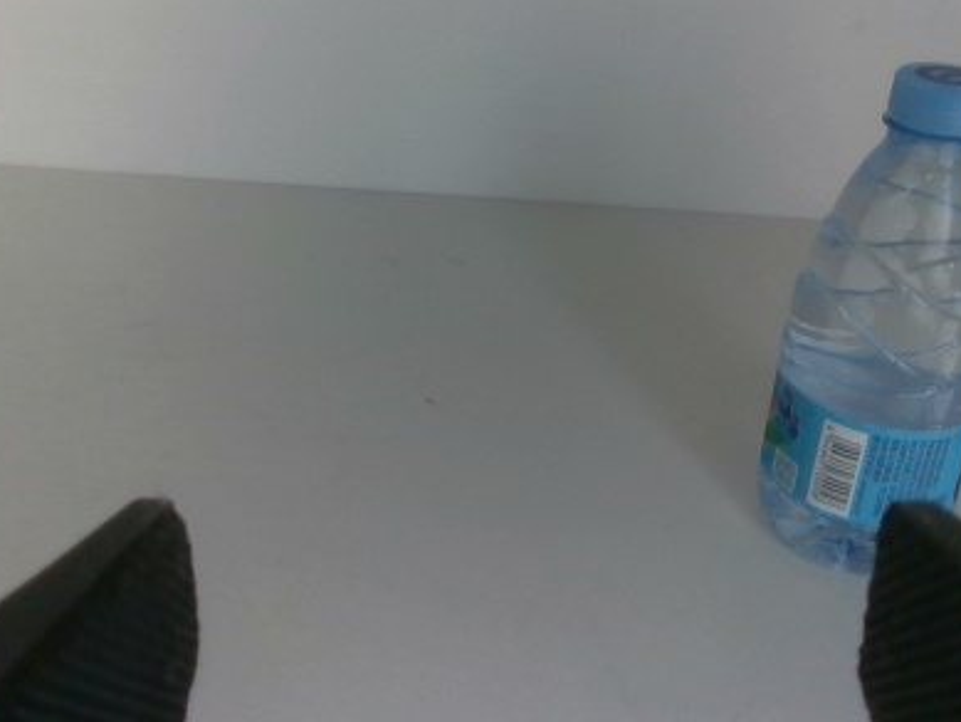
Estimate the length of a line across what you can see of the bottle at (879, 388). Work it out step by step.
Real span ≈ 16.4 cm
Endpoints: (837, 568), (956, 68)
Apparent span = √((956 − 837)² + (568 − 68)²) = 514 px
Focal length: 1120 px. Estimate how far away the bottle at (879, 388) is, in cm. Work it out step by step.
Depth = focal length × real span ÷ apparent span = 1120 × 16.4 ÷ 514 = 35.7 cm
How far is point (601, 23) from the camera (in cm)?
59.9
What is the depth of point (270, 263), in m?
0.559
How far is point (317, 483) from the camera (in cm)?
40.4
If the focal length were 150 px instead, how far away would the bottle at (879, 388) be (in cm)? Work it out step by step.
Depth = focal length × real span ÷ apparent span = 150 × 16.4 ÷ 514 = 4.8 cm
